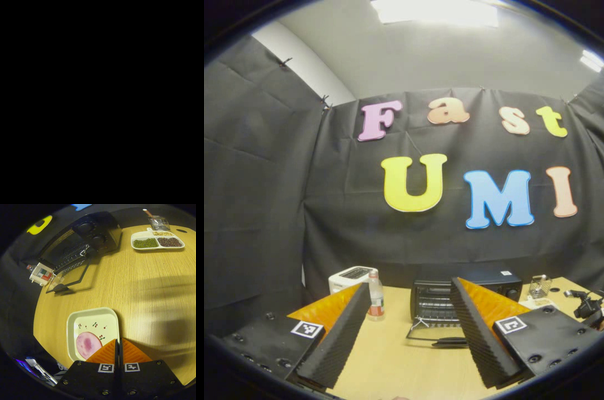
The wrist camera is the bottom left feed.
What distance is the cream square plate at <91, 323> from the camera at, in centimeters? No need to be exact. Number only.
19
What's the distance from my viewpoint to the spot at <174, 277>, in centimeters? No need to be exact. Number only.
11
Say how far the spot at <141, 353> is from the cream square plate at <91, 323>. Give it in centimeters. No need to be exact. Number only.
13
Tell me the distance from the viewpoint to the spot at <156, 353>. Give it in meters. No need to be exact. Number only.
0.10
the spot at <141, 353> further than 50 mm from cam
yes
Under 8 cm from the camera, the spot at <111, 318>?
no
